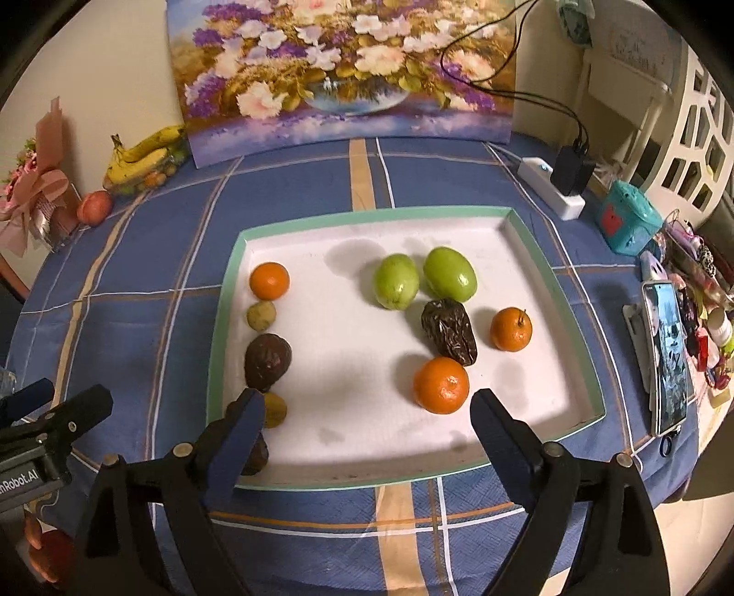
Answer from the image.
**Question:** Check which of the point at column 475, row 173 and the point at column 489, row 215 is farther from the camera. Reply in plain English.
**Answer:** Of the point at column 475, row 173 and the point at column 489, row 215, the more remote from the camera is the point at column 475, row 173.

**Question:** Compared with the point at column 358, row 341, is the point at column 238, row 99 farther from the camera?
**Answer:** yes

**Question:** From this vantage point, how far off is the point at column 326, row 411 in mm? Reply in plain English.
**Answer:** The camera is separated from the point at column 326, row 411 by 189 mm.

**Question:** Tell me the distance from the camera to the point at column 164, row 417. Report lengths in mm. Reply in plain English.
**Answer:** The camera sees the point at column 164, row 417 at a depth of 184 mm.

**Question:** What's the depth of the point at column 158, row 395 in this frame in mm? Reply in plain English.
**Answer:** From where the picture was taken, the point at column 158, row 395 is about 194 mm away.

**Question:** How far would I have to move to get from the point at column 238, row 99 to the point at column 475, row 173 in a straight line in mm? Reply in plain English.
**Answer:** The 3D distance between the point at column 238, row 99 and the point at column 475, row 173 comes to 389 mm.

